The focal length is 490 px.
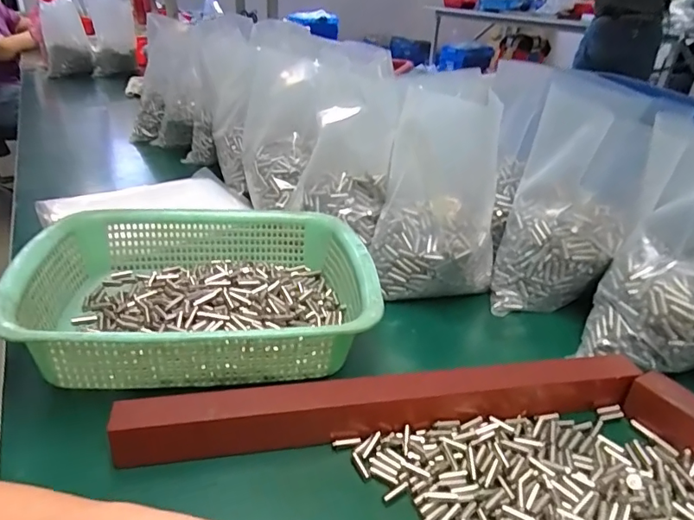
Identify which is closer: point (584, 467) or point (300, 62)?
point (584, 467)

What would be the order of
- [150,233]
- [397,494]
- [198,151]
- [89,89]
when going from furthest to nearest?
[89,89] > [198,151] > [150,233] > [397,494]

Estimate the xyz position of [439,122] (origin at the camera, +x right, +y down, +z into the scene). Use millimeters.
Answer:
(91, -137, 493)

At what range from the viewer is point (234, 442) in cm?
34.1

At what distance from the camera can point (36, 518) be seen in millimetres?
231

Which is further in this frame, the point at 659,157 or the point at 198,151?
the point at 198,151

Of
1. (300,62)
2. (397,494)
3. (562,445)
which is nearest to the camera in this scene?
(397,494)

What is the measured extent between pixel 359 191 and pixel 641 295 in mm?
294

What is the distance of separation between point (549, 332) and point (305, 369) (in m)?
0.275

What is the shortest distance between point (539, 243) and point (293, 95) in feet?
1.228

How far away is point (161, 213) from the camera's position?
507 mm

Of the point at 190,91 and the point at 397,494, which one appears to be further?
the point at 190,91

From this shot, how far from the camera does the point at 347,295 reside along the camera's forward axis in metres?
0.488

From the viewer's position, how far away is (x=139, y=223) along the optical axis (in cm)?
50.3

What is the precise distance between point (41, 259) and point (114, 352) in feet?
0.434

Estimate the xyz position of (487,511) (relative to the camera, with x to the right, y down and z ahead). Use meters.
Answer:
(0.089, 0.160, 0.317)

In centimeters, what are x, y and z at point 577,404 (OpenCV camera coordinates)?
(18.6, 11.7, 40.6)

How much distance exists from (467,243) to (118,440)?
35.7 cm

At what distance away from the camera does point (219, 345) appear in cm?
35.8

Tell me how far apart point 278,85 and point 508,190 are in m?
0.338

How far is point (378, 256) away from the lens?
1.718 feet

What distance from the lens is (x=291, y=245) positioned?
548mm

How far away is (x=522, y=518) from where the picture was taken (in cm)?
31.3
